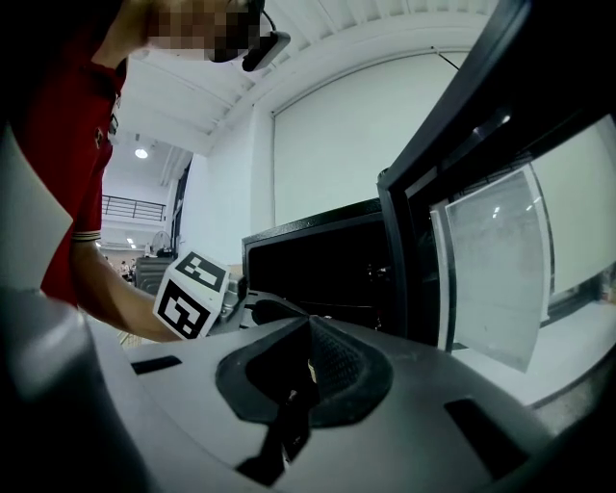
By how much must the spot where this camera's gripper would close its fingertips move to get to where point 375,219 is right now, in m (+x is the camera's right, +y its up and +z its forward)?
(0.096, 0.088, 0.076)

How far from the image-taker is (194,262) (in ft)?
0.483

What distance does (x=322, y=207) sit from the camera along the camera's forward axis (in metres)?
0.956

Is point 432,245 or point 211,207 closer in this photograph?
point 432,245

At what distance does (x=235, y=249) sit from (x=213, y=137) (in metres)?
1.944

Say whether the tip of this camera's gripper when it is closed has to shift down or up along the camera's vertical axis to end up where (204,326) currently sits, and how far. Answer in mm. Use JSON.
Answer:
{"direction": "down", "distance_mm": 23}

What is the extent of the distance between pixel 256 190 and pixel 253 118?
857 millimetres

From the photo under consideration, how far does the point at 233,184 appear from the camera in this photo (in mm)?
1203

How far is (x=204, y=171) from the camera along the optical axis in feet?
5.889

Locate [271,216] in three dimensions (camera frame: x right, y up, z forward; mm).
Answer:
(-306, 243, 1171)

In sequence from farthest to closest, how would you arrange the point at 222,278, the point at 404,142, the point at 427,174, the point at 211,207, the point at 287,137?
1. the point at 211,207
2. the point at 287,137
3. the point at 404,142
4. the point at 222,278
5. the point at 427,174

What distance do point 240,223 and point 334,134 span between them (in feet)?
3.277

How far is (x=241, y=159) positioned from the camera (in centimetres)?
117.7

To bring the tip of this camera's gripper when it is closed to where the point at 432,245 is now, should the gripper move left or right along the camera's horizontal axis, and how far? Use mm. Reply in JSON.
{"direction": "right", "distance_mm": 110}

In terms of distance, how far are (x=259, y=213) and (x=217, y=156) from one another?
135.4 centimetres

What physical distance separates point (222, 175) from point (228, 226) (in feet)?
2.194

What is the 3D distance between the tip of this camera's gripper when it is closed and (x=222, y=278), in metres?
0.111

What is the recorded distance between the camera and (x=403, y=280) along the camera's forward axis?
0.377 feet

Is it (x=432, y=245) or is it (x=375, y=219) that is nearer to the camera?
(x=432, y=245)

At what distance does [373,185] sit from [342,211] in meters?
0.722

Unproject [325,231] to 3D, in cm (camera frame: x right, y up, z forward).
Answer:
(2.7, 2.2, 22.7)

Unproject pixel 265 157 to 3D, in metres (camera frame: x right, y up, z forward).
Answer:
(-0.399, 0.806, 1.183)

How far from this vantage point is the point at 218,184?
140.0cm

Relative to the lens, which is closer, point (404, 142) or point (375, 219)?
point (375, 219)

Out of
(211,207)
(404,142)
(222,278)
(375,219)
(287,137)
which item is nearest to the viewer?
(222,278)

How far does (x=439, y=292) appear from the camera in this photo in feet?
0.302

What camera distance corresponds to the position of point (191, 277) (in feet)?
0.404
